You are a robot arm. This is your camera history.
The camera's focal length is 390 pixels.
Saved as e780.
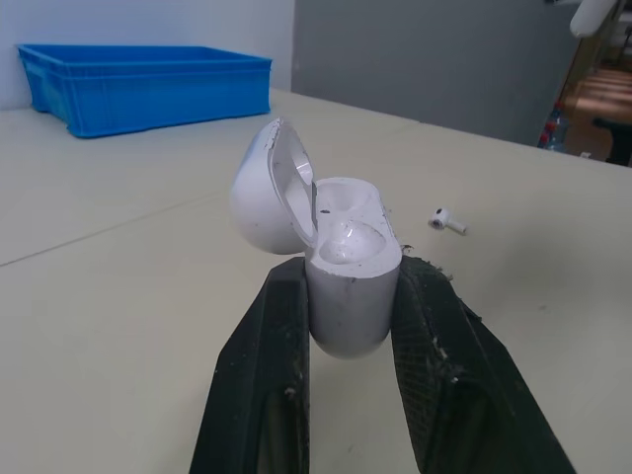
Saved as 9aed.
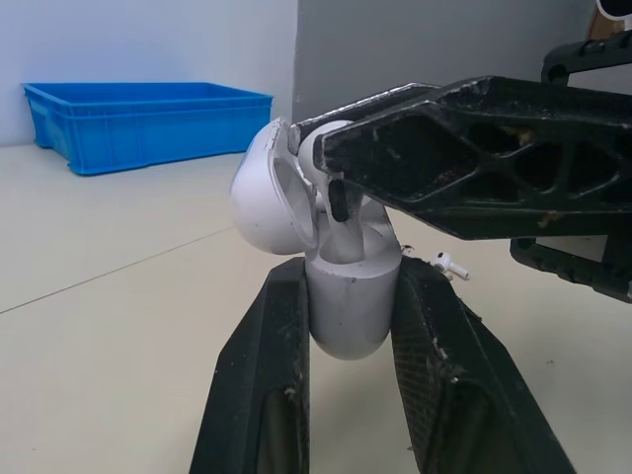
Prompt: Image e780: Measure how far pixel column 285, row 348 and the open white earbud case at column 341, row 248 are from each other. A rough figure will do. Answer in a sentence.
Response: The estimated distance from the open white earbud case at column 341, row 248 to pixel column 285, row 348 is 0.03 m.

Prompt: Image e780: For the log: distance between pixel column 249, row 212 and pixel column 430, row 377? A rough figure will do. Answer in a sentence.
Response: The distance from pixel column 249, row 212 to pixel column 430, row 377 is 0.05 m.

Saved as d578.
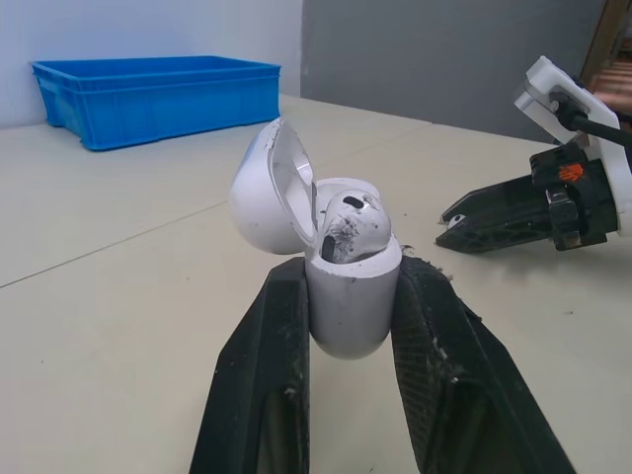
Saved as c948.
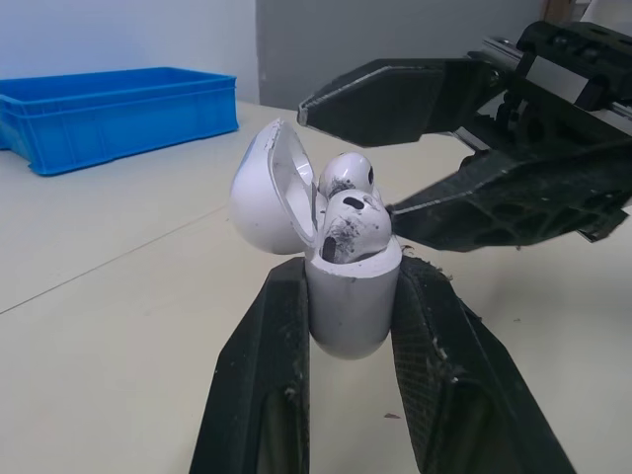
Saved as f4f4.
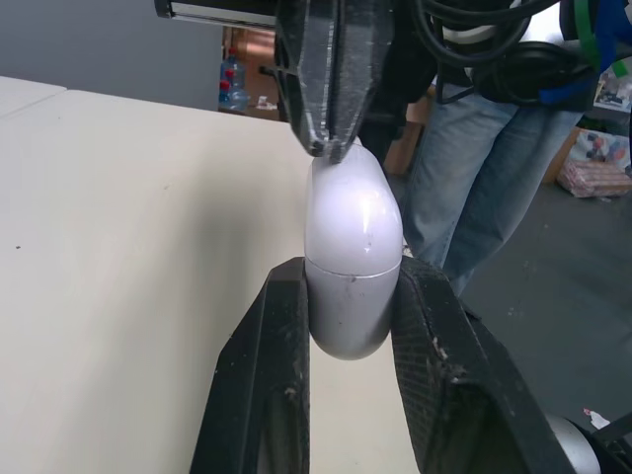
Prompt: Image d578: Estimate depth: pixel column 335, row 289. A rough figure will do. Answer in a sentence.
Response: The picture puts pixel column 335, row 289 at a depth of 0.08 m.

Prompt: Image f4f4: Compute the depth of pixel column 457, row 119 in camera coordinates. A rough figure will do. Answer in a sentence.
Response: The camera is separated from pixel column 457, row 119 by 0.82 m.

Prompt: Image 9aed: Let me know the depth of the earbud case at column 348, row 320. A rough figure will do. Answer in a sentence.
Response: The camera is separated from the earbud case at column 348, row 320 by 0.08 m.

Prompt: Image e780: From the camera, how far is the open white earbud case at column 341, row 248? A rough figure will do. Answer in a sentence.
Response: The depth of the open white earbud case at column 341, row 248 is 0.09 m.

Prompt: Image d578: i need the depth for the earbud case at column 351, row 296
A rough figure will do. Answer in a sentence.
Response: From where the picture was taken, the earbud case at column 351, row 296 is about 0.08 m away.

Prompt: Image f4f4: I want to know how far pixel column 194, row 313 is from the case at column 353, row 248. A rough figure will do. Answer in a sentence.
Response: Measured point to point, pixel column 194, row 313 and the case at column 353, row 248 are 0.17 m apart.

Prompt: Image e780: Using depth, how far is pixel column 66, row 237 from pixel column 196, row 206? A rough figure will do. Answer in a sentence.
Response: The distance separating pixel column 66, row 237 and pixel column 196, row 206 is roughly 0.10 m.

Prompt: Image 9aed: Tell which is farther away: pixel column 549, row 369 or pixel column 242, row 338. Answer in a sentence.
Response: Of pixel column 549, row 369 and pixel column 242, row 338, the one sitting further away is pixel column 549, row 369.

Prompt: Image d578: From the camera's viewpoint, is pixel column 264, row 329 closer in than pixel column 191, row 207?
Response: yes

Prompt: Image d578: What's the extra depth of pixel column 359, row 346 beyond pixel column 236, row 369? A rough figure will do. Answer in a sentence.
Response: With pixel column 236, row 369 set to zero depth, pixel column 359, row 346 sits at 0.02 m.

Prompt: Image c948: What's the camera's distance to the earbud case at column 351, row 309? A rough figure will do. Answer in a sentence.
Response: From the lens, the earbud case at column 351, row 309 is about 0.08 m away.

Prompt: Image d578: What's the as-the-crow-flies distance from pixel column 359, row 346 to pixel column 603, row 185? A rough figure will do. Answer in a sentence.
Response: The distance of pixel column 359, row 346 from pixel column 603, row 185 is about 0.21 m.

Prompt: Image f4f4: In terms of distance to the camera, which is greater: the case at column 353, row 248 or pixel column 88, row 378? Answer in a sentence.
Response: Of the two, the case at column 353, row 248 and pixel column 88, row 378, the farther is pixel column 88, row 378.

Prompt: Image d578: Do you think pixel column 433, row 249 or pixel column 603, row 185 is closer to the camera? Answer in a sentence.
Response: Looking at pixel column 433, row 249 and pixel column 603, row 185, the camera sits closer to pixel column 603, row 185.

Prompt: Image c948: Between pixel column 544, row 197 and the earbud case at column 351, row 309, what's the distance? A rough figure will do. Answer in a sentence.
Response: The straight-line distance between pixel column 544, row 197 and the earbud case at column 351, row 309 is 0.06 m.

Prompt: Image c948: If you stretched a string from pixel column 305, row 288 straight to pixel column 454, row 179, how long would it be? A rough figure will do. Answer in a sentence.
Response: The vector from pixel column 305, row 288 to pixel column 454, row 179 has a length of 0.05 m.

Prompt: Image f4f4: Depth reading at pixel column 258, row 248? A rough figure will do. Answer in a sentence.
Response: Pixel column 258, row 248 is at a depth of 0.28 m.

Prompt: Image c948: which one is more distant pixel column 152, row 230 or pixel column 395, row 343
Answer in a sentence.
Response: Of the pair pixel column 152, row 230 and pixel column 395, row 343, the one farther out is pixel column 152, row 230.

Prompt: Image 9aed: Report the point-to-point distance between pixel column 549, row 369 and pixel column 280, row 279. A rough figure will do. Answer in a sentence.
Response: Taking depth into account, pixel column 549, row 369 and pixel column 280, row 279 are 0.21 m apart.

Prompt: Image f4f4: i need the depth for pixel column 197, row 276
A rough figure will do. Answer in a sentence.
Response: The distance from the camera to pixel column 197, row 276 comes out to 0.24 m.

